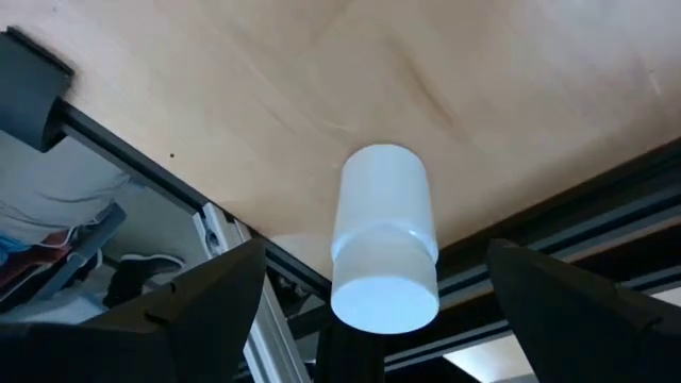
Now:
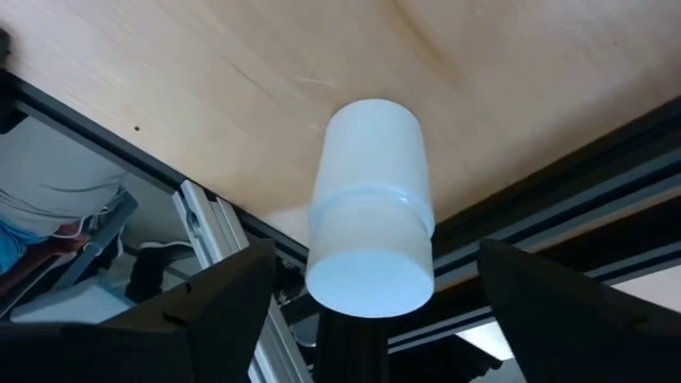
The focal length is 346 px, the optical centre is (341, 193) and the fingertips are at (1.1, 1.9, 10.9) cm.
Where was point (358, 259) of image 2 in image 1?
[375, 284]
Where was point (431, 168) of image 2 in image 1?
[431, 204]
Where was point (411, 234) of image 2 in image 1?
[418, 263]
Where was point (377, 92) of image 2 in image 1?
[388, 137]
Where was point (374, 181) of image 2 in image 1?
[387, 217]
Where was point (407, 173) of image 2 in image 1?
[414, 211]
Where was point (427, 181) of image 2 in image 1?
[431, 217]
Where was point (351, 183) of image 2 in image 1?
[368, 219]
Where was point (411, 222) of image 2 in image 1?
[418, 253]
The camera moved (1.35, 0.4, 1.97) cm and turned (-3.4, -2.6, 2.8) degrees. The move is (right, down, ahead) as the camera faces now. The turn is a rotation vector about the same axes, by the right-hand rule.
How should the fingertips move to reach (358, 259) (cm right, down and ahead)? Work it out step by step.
Same point in image 1: (375, 284)
Lens distortion: small
With the camera's turn undone = (375, 284) rotated by (3.4, 2.6, -2.8) degrees = (394, 261)
Parallax in x = 394 - 358 = 36 px
Pixels from centre = 394 - 341 = 53 px
Depth = (focal length × move right - pixels from centre × move ahead) / parallax = (346 × 1.35 - 53 × 1.97) / 36 = (467.1 - 104.41) / 36 = 362.69 / 36 = 10.1 cm
Right of the camera = (x - centre x) × depth / focal length = (358 - 341) × 10.1 / 346 = 0.5 cm
Down from the camera = (y - centre y) × depth / focal length = (259 - 193) × 10.1 / 346 = 1.9 cm
From the fingertips = (right, down, depth) - fingertips = (0.5, 1.9, 10.1) - (1.1, 1.9, 10.9) = (-0.6, 0.0, -0.8) cm
Between the fingers? yes
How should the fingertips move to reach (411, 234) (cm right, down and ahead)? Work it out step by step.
Same point in image 1: (418, 263)
Lens distortion: small
With the camera's turn undone = (418, 263) rotated by (3.4, 2.6, -2.8) degrees = (437, 238)
Parallax in x = 437 - 411 = 26 px
Pixels from centre = 437 - 341 = 96 px
Depth = (focal length × move right - pixels from centre × move ahead) / parallax = (346 × 1.35 - 96 × 1.97) / 26 = (467.1 - 189.12) / 26 = 277.98 / 26 = 10.7 cm
Right of the camera = (x - centre x) × depth / focal length = (411 - 341) × 10.7 / 346 = 2.2 cm
Down from the camera = (y - centre y) × depth / focal length = (234 - 193) × 10.7 / 346 = 1.3 cm
From the fingertips = (right, down, depth) - fingertips = (2.2, 1.3, 10.7) - (1.1, 1.9, 10.9) = (1.1, -0.6, -0.2) cm
Between the fingers? yes
